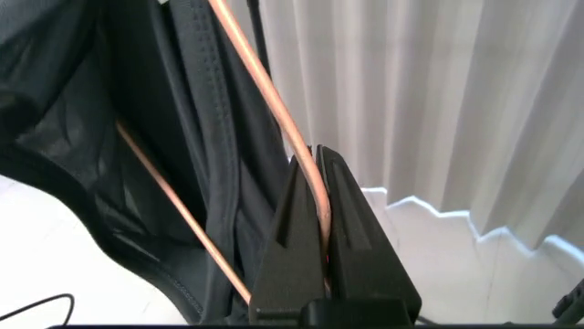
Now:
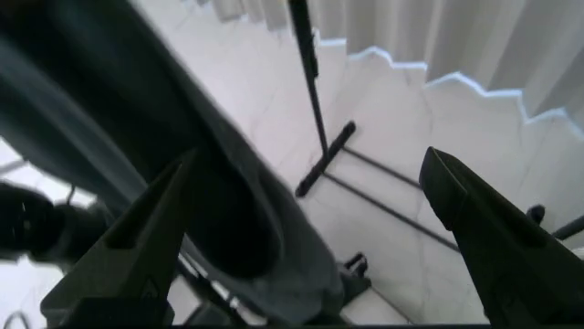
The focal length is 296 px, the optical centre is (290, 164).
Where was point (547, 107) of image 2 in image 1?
[493, 226]
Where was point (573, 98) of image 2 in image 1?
[510, 219]
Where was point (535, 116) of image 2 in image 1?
[485, 234]
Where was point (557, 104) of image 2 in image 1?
[500, 224]
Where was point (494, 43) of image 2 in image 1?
[437, 174]
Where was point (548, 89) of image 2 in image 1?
[488, 211]
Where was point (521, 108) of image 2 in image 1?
[471, 227]
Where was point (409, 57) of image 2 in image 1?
[370, 182]
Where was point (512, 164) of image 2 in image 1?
[475, 280]
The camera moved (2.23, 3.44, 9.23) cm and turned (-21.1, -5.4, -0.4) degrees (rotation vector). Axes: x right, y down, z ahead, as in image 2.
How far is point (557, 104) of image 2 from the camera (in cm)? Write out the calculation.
Same point in image 1: (500, 224)
Lens distortion: too large to triangulate
Depth by eye ~ 105.6 cm
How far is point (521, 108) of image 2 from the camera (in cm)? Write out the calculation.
Same point in image 1: (471, 227)
Lens distortion: small
With the camera's turn undone = (471, 227) rotated by (21.1, 5.4, 0.4) degrees = (509, 119)
Shift in x = 509 - 521 = -12 px
Pixels from centre = 509 - 290 = 219 px
Depth = (focal length * move right - pixels from centre * move ahead) / shift = (296 * 2.23 - 219 * 9.23) / (-12) = (660.08 - 2021.37) / (-12) = -1361.29 / (-12) = 113.4 cm
